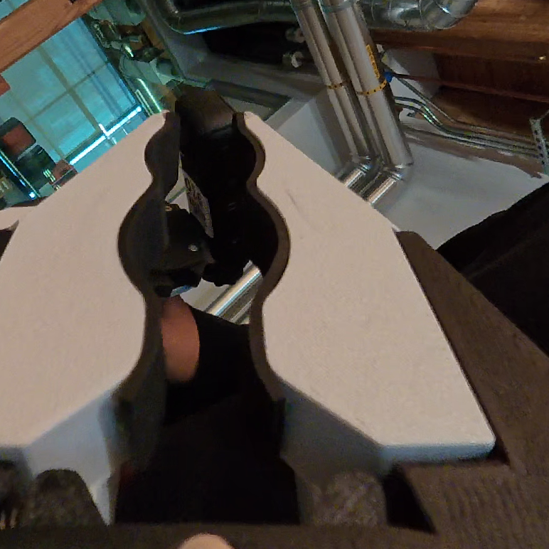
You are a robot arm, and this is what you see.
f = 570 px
Tell me if the surface at (274, 65) is nearer to the camera than 6.3 meters. yes
What depth does the camera see the surface at (28, 11) at in metres? Roughly is fine. Number only. 2.4
Compute the norm of the vector from the surface at (274, 65) to the surface at (427, 41). I need it in metres. Roughly is fine. Number only. 1.1
The surface at (451, 147) is how far from the camera in metres? Roughly is fine. Number only. 3.5
